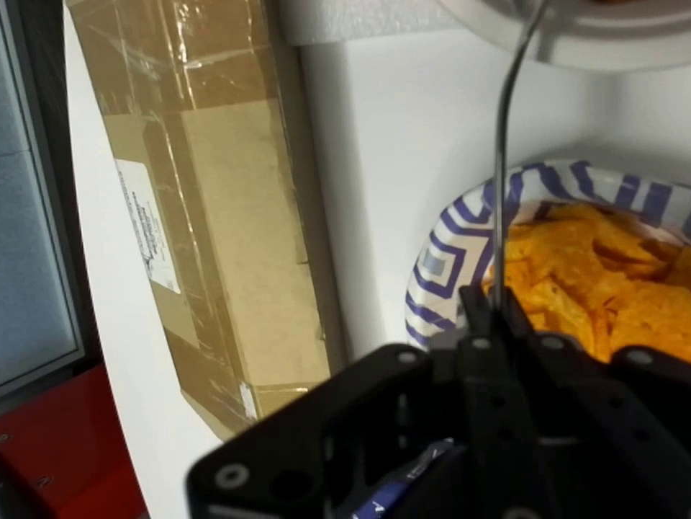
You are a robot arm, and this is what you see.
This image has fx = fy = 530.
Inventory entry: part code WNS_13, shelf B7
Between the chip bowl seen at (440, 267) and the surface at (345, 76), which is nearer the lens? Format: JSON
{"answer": "chip bowl seen at (440, 267)"}

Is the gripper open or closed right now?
The gripper is closed around a thin metal rod or handle.

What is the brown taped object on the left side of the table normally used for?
It is a cardboard box, normally used for shipping or storing things.

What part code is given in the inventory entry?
The part code is WNS_13.

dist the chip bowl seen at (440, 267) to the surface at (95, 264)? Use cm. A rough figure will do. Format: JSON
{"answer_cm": 40}

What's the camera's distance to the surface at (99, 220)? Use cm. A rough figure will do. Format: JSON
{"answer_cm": 48}

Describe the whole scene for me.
A black gripper is holding a thin metal utensil above a white table. On the table are a patterned bowl of orange chips, a taped cardboard box and part of a white plate or bowl at the top edge. Something red and a grey panel can be seen beyond the table on the left.

